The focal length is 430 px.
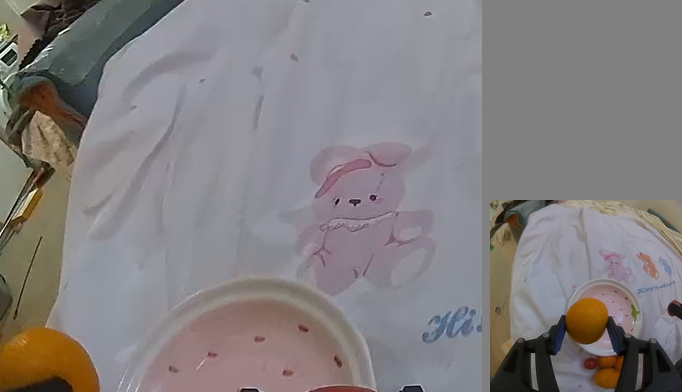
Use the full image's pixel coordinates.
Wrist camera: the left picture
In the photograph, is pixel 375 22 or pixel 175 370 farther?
pixel 375 22

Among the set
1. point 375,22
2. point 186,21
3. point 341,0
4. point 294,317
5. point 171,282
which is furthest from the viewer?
point 186,21

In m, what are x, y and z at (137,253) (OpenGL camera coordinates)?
(-0.101, -0.052, -0.411)

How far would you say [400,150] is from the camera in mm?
336

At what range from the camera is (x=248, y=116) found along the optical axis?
1.557 feet

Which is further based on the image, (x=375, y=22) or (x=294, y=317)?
(x=375, y=22)

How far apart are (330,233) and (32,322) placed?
5.089 ft

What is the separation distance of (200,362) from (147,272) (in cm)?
11.3

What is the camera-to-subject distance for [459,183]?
281mm

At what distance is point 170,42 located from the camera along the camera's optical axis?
0.628 meters

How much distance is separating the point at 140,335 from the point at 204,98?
32.8 cm

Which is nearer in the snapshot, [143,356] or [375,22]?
[143,356]

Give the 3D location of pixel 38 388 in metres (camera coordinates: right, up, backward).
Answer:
(-0.106, -0.087, -0.184)

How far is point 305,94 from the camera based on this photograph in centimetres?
44.7

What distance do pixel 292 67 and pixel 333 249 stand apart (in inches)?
9.47

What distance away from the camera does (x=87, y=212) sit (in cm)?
49.9

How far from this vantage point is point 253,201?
1.210 ft

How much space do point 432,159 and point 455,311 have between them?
0.132 m

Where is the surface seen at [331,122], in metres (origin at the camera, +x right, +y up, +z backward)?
(0.085, 0.073, -0.410)

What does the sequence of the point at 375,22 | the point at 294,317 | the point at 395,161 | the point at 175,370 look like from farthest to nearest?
the point at 375,22
the point at 395,161
the point at 175,370
the point at 294,317

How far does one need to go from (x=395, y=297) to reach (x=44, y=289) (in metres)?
1.660

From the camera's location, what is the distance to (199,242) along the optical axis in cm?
38.2

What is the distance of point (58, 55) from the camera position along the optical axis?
1.723 feet
